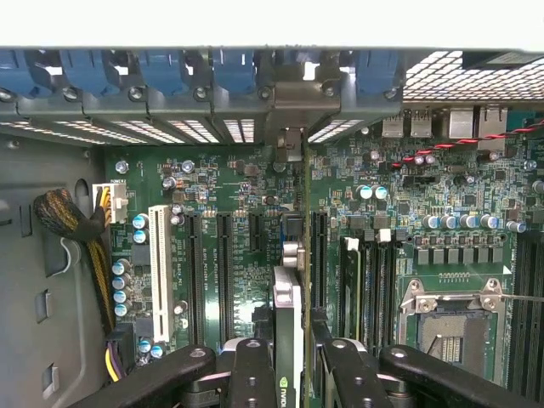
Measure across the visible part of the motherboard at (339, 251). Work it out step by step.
Real span ≈ 27.4 cm
Endpoints: (110, 241), (515, 260)
Span in pixels = √((515 - 110)² + (260 - 241)²) = 405 px
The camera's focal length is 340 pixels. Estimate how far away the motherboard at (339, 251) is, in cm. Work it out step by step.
Depth = focal length · real span / span in pixels = 340 · 27.4 / 405 = 23.0 cm
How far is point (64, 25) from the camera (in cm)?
6.3
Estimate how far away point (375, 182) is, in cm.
22.1
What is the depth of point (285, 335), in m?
0.132
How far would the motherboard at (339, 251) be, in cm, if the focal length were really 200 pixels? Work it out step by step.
Depth = focal length · real span / span in pixels = 200 · 27.4 / 405 = 13.5 cm
